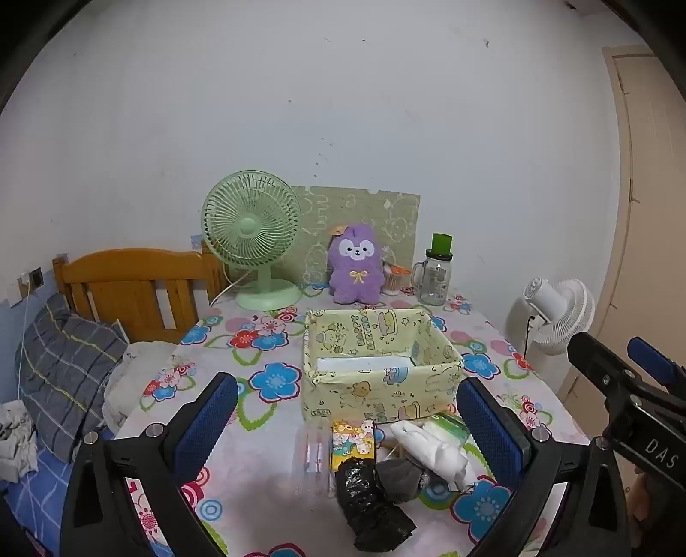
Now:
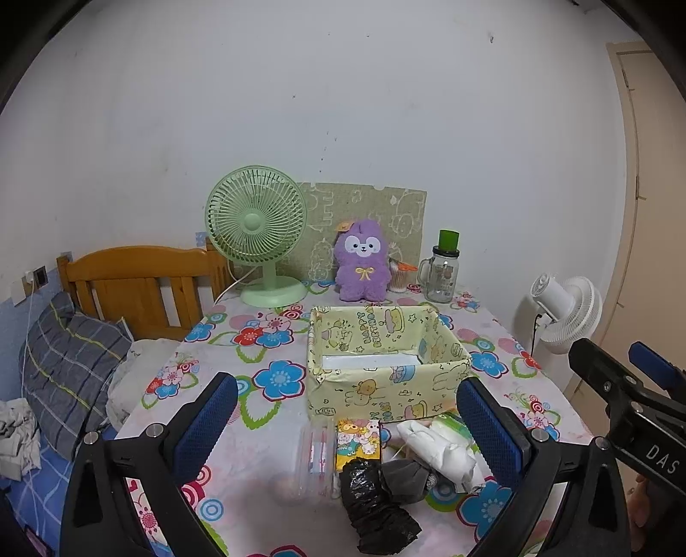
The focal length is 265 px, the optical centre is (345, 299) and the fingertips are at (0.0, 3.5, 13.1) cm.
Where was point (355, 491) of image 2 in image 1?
[351, 490]
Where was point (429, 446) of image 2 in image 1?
[422, 446]
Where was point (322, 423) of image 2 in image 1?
[318, 424]
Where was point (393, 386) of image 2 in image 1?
[386, 387]
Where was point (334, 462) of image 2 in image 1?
[330, 462]
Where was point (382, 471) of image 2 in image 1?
[377, 471]
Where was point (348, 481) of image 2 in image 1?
[343, 480]
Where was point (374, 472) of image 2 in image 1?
[369, 471]
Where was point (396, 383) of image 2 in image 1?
[389, 385]
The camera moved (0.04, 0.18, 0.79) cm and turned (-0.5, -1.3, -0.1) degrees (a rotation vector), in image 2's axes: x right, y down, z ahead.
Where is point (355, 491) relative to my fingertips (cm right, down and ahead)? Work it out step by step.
Match in image 1: (351, 490)
Lens distortion: too large to triangulate
Depth ~ 20.0 cm
Right of the camera ~ 0.9 cm
Down from the camera ~ 18.0 cm
From the fingertips = (right, down, depth) - fingertips = (0.9, 18.0, 20.0) - (0.0, 3.5, 13.1) = (0.9, 14.5, 6.9) cm
Between the fingers? no
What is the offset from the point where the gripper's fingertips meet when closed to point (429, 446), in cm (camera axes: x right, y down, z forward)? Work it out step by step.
Match in image 1: (422, 446)
Lens distortion: too large to triangulate
Depth ~ 20.5 cm
Right of the camera ~ 7.7 cm
Down from the camera ~ 13.4 cm
From the fingertips = (right, down, depth) - fingertips = (7.7, 13.4, 20.5) - (0.0, 3.5, 13.1) = (7.7, 9.9, 7.4) cm
Between the fingers? no
